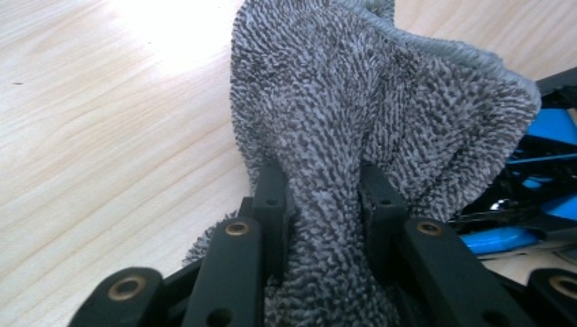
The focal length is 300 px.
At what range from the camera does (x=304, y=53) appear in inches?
3.91

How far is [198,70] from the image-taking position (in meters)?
0.18

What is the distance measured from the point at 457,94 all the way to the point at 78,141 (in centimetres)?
17.3

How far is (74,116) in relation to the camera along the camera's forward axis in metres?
0.16

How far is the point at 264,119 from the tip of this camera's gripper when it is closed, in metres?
0.03

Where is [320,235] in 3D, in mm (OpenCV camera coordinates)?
(9, 19, 76)

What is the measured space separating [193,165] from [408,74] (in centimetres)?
10.6

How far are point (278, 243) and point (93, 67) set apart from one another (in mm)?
169

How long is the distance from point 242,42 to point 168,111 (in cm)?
7.6

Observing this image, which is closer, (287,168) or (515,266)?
(287,168)

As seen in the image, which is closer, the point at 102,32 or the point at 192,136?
the point at 192,136

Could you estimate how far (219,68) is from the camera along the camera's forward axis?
17.7cm

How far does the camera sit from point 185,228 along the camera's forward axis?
13.5cm

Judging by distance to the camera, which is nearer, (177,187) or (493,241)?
(493,241)

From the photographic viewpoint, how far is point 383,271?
3.00 inches

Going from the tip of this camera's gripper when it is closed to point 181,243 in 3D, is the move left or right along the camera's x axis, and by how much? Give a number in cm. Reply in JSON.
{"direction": "left", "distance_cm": 5.8}

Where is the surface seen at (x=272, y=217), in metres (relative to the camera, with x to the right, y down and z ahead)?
(-0.004, 0.014, 0.073)

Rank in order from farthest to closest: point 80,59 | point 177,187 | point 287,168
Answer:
point 80,59, point 177,187, point 287,168

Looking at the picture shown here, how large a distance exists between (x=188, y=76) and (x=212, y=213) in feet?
0.28

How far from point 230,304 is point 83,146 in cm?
14.2

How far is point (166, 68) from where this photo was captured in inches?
6.89

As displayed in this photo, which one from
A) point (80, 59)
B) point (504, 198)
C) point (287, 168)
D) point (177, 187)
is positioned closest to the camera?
point (287, 168)

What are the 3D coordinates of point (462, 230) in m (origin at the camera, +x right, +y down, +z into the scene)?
(0.060, 0.023, 0.100)

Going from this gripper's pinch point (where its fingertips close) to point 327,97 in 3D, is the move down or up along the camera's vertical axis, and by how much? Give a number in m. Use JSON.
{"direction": "up", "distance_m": 0.027}

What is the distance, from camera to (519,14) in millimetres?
205

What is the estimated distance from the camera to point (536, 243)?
0.11m

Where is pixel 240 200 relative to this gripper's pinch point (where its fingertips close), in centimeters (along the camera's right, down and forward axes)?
(-3.3, 1.1, 2.8)
